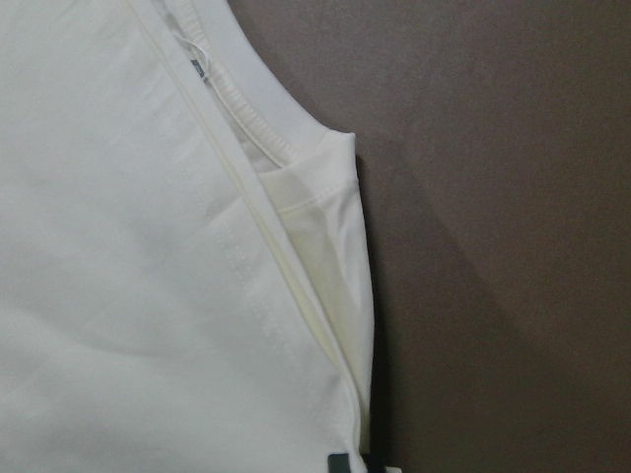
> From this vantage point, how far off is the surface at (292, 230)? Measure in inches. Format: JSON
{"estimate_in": 8.2}
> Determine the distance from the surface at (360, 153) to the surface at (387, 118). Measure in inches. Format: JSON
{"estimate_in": 0.8}
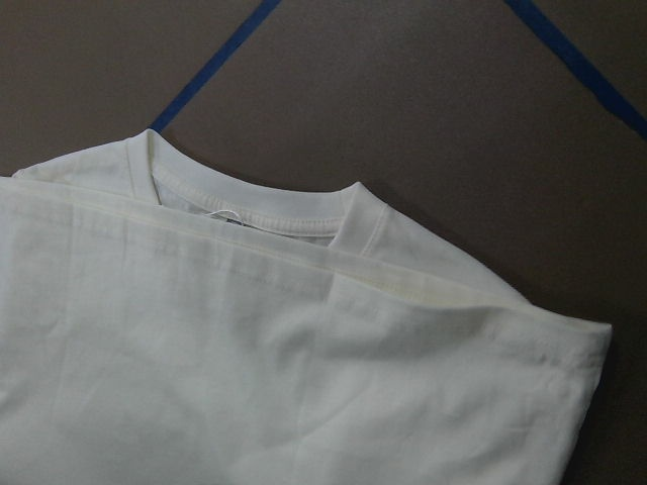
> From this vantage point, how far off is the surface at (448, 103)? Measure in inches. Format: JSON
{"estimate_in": 10.8}
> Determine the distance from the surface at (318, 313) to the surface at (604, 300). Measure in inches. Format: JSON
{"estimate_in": 6.1}
